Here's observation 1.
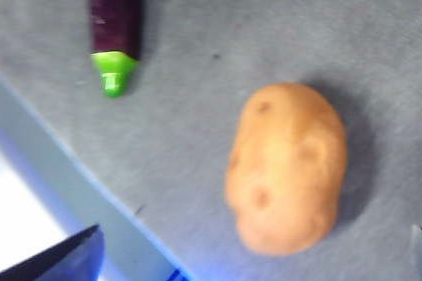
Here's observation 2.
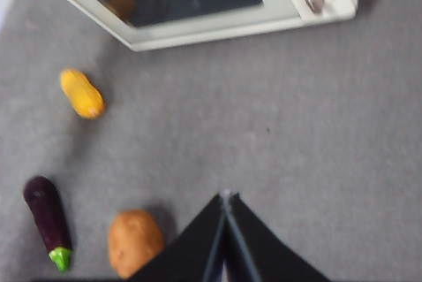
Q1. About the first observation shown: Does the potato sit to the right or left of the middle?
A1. right

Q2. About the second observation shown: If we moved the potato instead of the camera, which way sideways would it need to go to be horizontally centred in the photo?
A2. right

